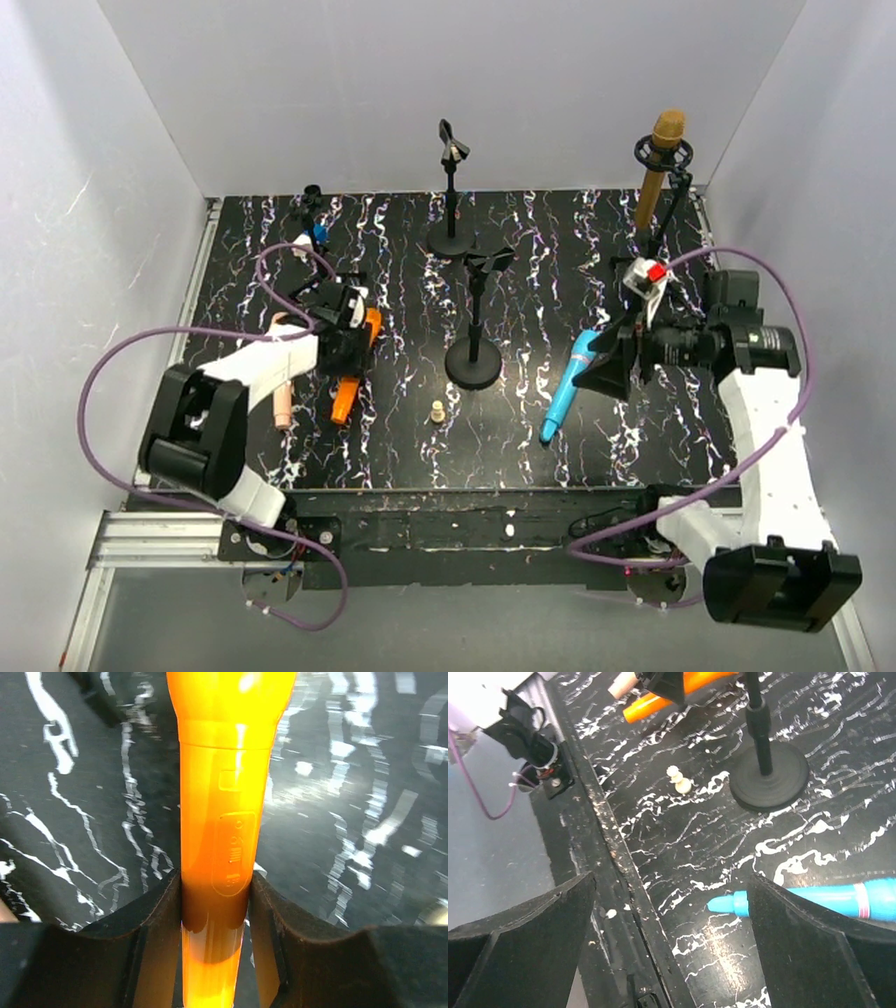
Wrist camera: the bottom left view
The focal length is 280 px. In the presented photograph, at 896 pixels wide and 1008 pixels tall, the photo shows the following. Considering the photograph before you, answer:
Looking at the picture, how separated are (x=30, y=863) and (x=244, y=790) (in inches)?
5.39

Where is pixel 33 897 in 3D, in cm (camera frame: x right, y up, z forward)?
(-11.5, -3.4, 16.9)

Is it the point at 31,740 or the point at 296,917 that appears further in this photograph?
the point at 31,740

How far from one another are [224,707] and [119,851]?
106mm

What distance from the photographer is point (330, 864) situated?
0.171 meters

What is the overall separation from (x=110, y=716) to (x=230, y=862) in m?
0.090

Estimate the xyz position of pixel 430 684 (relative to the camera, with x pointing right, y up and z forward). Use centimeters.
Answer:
(10.2, 7.6, 13.1)

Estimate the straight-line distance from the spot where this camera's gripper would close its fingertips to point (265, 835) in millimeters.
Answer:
38

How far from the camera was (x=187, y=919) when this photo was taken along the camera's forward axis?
0.130 m

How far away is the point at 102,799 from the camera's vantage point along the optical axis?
146 mm

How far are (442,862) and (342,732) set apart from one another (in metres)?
0.113

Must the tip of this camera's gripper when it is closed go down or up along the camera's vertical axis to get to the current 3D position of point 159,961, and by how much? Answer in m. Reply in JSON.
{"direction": "down", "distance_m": 0.022}

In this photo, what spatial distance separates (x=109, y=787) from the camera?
0.144m

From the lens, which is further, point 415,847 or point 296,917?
point 415,847

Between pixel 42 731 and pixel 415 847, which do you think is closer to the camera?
pixel 42 731

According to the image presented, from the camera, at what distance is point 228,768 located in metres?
0.094

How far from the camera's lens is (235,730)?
0.289 feet

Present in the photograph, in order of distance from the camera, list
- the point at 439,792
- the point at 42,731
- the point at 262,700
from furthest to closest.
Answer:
the point at 439,792 > the point at 42,731 > the point at 262,700

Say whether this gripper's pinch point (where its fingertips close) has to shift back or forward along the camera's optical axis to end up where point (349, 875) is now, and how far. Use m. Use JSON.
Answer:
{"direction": "forward", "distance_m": 0.026}

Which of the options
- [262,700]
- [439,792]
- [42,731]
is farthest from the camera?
[439,792]

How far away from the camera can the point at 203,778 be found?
0.097m

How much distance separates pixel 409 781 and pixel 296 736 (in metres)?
0.070

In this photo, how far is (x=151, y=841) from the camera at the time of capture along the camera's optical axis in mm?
158

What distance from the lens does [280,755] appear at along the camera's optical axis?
14.2cm

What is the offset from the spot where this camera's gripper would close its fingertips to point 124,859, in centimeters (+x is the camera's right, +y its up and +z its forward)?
(-5.4, 0.8, 1.2)

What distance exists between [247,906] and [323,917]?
0.044 m

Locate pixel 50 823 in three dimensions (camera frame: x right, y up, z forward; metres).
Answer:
(-0.093, 0.010, 0.150)
